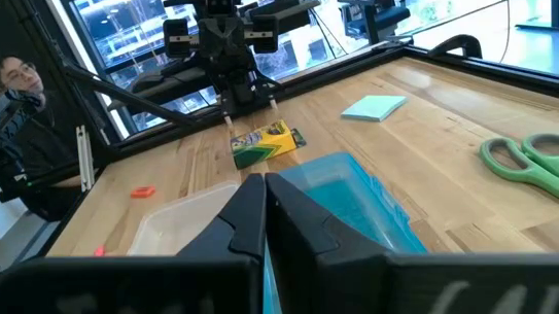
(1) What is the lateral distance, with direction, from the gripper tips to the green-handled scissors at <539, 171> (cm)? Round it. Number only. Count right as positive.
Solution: 27
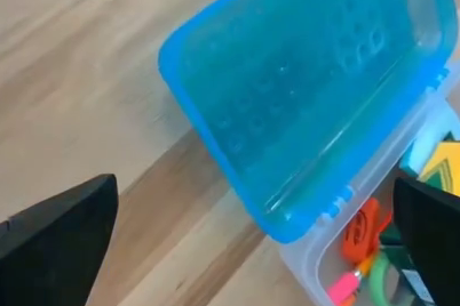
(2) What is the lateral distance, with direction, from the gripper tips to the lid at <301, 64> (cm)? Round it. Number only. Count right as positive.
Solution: 4
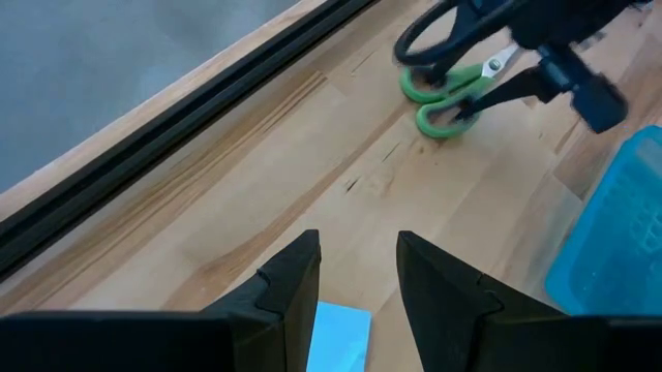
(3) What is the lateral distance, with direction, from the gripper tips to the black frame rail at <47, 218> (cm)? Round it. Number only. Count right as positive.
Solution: -19
